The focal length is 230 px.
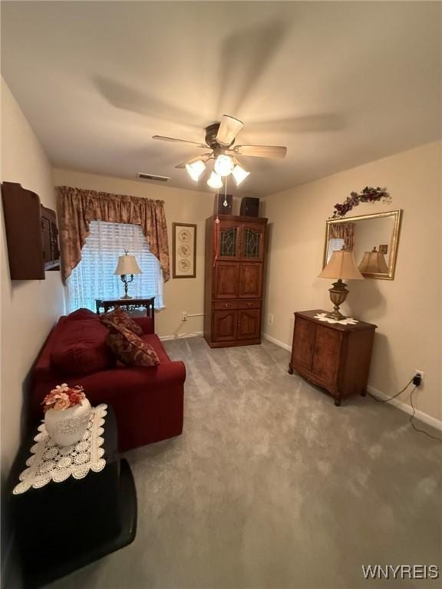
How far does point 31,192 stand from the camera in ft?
4.30

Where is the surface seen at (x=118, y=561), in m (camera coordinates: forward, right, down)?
(1.11, -0.48, 1.26)

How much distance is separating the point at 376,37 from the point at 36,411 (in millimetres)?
2635

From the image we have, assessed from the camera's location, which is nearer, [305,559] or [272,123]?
[305,559]

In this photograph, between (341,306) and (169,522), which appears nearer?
(169,522)

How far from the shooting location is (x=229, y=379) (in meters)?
2.72

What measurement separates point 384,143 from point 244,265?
2.06 m

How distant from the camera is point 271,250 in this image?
12.7ft

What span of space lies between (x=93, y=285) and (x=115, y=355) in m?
2.02

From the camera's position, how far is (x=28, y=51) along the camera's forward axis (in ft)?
3.84

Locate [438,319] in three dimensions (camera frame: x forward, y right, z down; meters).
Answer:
(1.98, 1.84, 0.21)

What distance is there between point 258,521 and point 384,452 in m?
1.11

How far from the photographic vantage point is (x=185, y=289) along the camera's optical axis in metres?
3.87

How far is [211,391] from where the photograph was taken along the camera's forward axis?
8.10 feet

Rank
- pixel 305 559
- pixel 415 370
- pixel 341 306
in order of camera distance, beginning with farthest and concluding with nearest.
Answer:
pixel 341 306 → pixel 415 370 → pixel 305 559

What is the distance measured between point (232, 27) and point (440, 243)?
6.95 feet

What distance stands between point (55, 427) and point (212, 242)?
9.26ft

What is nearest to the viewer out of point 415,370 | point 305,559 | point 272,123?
point 305,559

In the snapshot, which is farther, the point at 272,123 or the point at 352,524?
the point at 272,123

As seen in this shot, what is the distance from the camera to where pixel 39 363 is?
150 centimetres

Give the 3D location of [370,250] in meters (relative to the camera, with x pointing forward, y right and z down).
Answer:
(2.42, 1.54, -0.46)

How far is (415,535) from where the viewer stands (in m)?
1.25

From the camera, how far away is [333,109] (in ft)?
5.06
